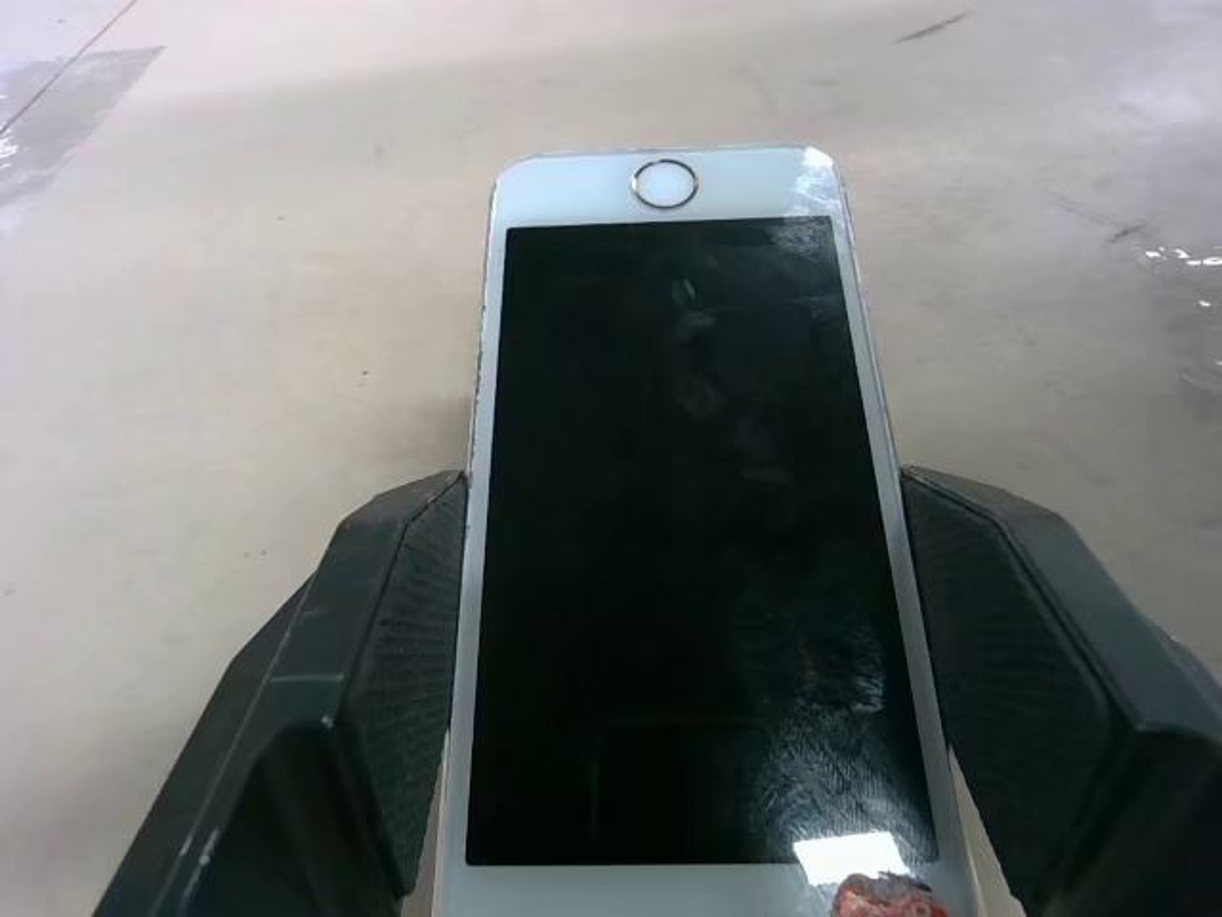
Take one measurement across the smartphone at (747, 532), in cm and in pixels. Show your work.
Real size ≈ 5.5 cm
Edge pixels: (466, 532), (907, 532)
Apparent size = 907 - 466 = 441 px
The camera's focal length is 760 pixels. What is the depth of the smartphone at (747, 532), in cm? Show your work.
Depth = focal length * real size / apparent size = 760 * 5.5 / 441 = 9.5 cm
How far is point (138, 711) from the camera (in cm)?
10.4
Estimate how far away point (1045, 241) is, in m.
0.147
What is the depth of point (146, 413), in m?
0.140
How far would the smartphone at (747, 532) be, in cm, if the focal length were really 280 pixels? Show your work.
Depth = focal length * real size / apparent size = 280 * 5.5 / 441 = 3.5 cm
